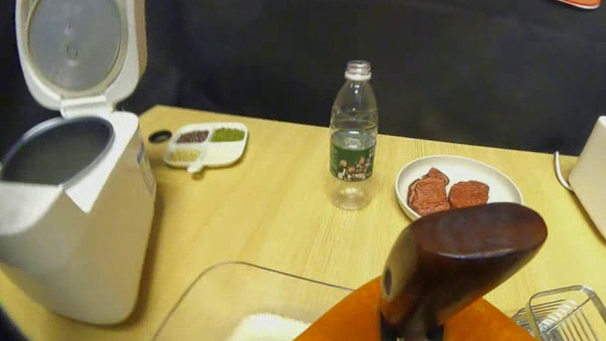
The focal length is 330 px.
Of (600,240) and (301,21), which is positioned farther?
(301,21)

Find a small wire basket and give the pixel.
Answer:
(569, 320)

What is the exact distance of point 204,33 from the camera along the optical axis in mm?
764

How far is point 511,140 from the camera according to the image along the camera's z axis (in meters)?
0.662

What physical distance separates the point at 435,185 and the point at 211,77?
2.239ft

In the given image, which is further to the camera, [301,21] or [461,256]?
[301,21]

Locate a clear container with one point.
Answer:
(207,328)

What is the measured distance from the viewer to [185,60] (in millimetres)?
849

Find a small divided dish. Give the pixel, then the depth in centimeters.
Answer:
(207,145), 64.7 centimeters

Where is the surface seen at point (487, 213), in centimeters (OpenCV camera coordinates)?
(4.3, 1.3, 6.7)

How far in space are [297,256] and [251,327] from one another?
12.9 cm

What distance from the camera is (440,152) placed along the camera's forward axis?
23.78 inches

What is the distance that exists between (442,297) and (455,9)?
0.666 m

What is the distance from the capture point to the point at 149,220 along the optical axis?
1.337ft

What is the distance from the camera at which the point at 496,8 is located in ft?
1.603

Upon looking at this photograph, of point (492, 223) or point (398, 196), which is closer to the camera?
point (492, 223)

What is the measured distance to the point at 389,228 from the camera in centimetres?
43.7

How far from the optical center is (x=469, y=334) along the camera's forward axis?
0.279 feet

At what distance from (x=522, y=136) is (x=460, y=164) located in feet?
0.957

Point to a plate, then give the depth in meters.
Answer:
(500, 177), 0.472 meters

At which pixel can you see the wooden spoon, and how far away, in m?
[460, 260], 0.059 m

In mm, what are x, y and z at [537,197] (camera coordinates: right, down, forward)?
(400, 66, 450)

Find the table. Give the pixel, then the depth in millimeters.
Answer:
[266, 219], 471 millimeters
